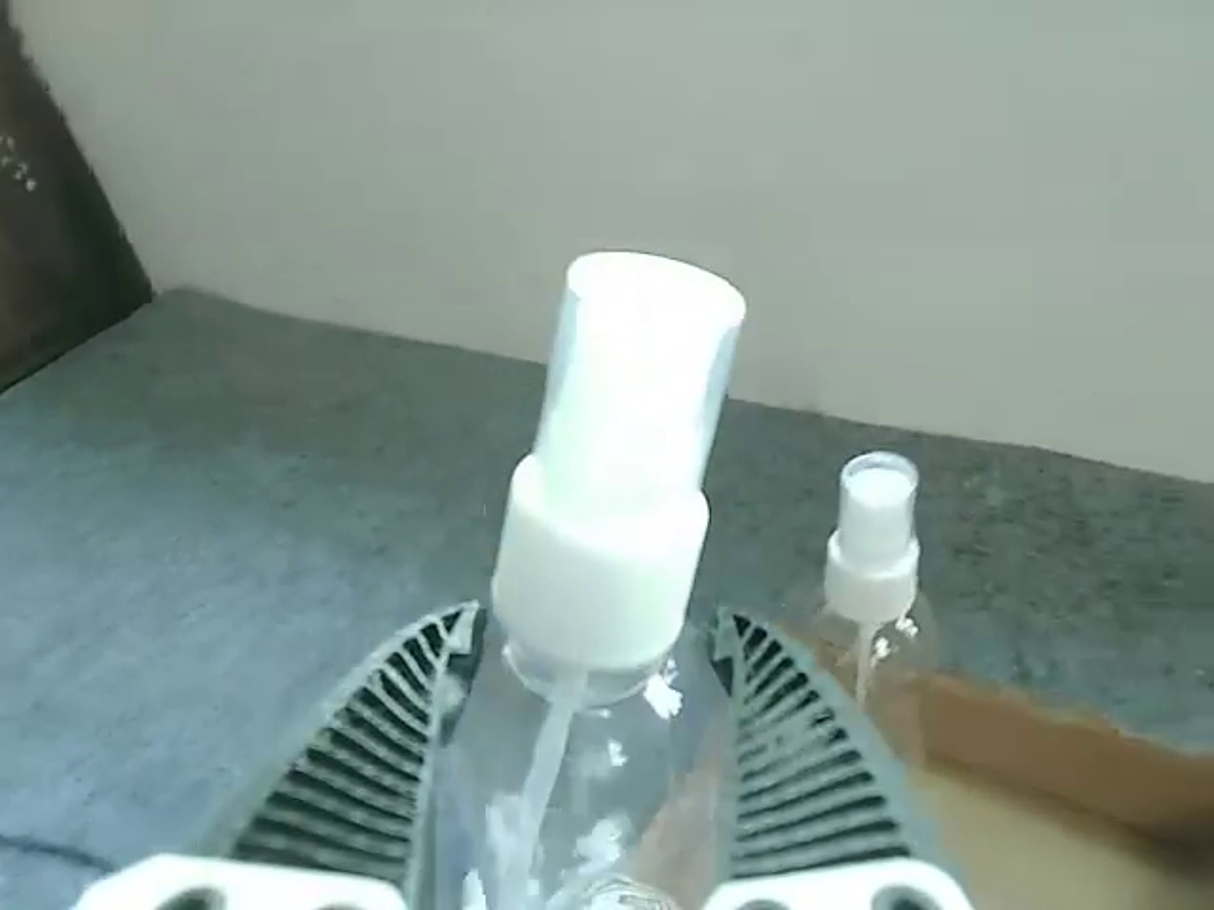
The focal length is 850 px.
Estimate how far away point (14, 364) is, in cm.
59.9
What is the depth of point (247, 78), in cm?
47.3
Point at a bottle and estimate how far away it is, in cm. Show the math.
Pixel: (869, 630)
Edges: (808, 619), (927, 604)
Span in pixels = √((927 − 808)² + (619 − 604)²) = 120 px
Actual span ≈ 3.2 cm
Distance from the camera = focal length × actual span ÷ span in pixels = 850 × 3.2 ÷ 120 = 22.7 cm
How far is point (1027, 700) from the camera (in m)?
0.264
